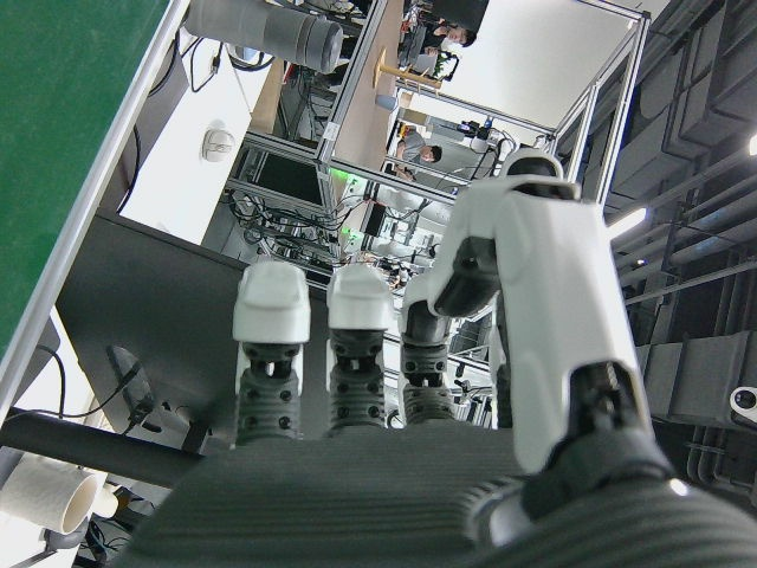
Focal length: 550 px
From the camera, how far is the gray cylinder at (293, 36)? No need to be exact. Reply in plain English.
Looks like 80 cm.
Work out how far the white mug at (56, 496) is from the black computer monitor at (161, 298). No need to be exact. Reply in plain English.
Just about 44 cm.
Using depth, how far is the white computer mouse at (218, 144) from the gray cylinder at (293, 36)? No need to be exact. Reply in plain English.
It comes to 32 cm.
